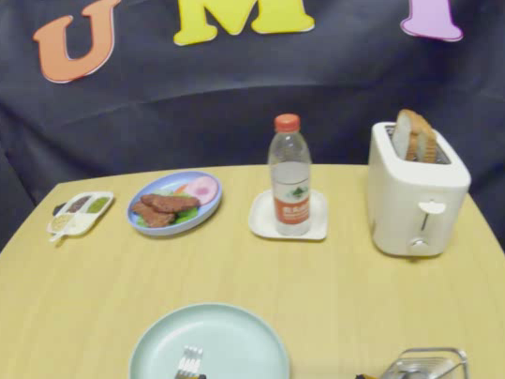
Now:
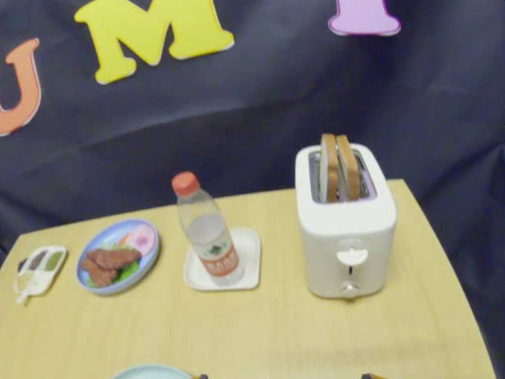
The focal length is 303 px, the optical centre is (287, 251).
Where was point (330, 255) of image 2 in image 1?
[410, 206]
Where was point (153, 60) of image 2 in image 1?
[234, 30]
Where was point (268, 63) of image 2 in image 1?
[344, 49]
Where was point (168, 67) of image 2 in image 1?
[247, 38]
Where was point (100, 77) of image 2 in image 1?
[178, 39]
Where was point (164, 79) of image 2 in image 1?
[241, 49]
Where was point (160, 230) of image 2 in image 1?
[223, 182]
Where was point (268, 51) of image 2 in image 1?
[344, 38]
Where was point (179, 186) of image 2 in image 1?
[281, 122]
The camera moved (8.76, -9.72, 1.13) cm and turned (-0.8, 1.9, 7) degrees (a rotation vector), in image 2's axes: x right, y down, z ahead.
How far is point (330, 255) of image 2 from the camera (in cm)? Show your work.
In image 1: (410, 206)
Lens distortion: too large to triangulate
Estimated depth ≈ 36.6 cm
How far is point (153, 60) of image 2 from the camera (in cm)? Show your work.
In image 1: (234, 30)
Lens distortion: too large to triangulate
Estimated depth ≈ 48.1 cm
